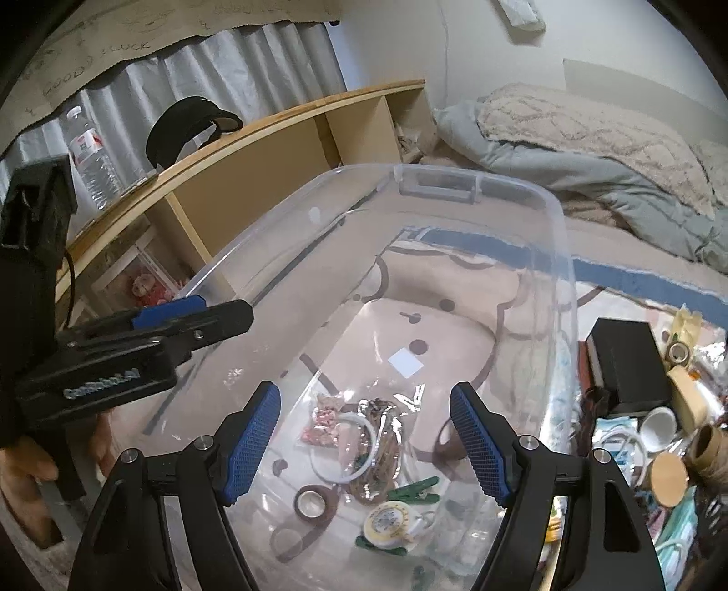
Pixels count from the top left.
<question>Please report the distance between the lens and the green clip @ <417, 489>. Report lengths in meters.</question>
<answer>0.226 meters</answer>
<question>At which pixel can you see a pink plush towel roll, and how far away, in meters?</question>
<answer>not in frame</answer>
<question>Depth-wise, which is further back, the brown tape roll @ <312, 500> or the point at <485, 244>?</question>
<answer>the point at <485, 244></answer>
